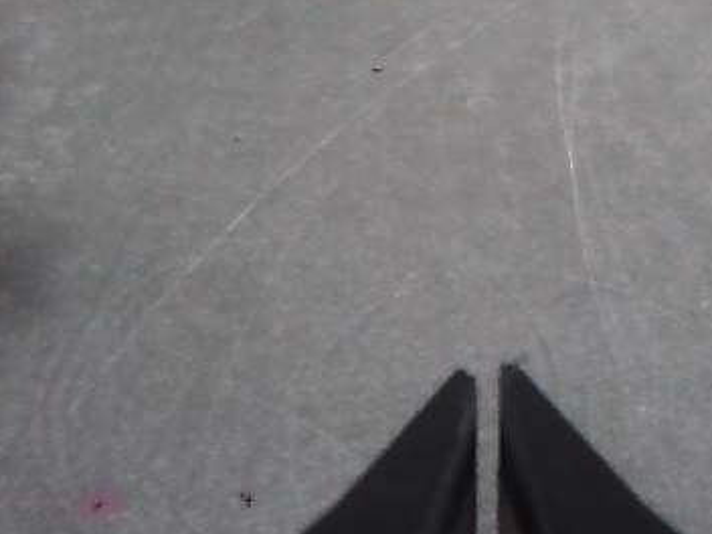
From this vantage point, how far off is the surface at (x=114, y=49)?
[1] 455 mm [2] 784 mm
[1] 455 mm
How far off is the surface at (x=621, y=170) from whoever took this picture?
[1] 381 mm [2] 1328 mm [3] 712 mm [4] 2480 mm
[1] 381 mm
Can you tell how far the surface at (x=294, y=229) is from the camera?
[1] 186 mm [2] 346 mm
[2] 346 mm
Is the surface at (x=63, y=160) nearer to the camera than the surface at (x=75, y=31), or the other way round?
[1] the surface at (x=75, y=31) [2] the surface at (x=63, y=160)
[2] the surface at (x=63, y=160)
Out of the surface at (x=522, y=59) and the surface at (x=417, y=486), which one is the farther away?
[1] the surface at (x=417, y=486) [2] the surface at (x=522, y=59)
[2] the surface at (x=522, y=59)
